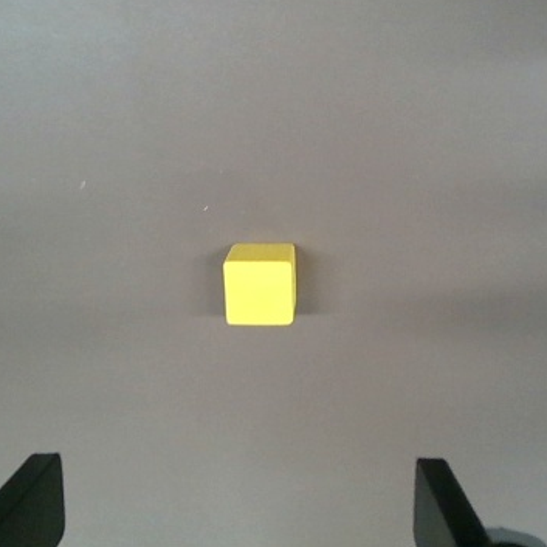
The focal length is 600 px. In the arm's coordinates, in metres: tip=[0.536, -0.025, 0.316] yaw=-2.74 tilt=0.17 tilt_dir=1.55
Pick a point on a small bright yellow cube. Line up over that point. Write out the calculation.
Small bright yellow cube: pixel (258, 271)
Spot straight below the gripper: (295, 222)
Error right in the picture ≈ -0.025 m
Error up in the picture ≈ -0.026 m
Picture right, in the arm's axes = (cos(yaw), sin(yaw)) = (cos(-2.74), sin(-2.74)) = (-0.920, -0.391)
Picture up, in the arm's axes = (-sin(yaw), cos(yaw)) = (0.391, -0.920)
Move = error right · picture right + error up · picture up = -0.025 · (-0.920, -0.391) + (-0.026) · (0.391, -0.920) = (0.013, 0.034) m
Target = tip + move = (0.536, -0.025) + (0.013, 0.034) = (0.549, 0.009) m
Distance to move = √(0.013² + 0.034²) = 0.036 m
Already lined up (within 0.02 m)? 0.036 ≥ 0.02, so no
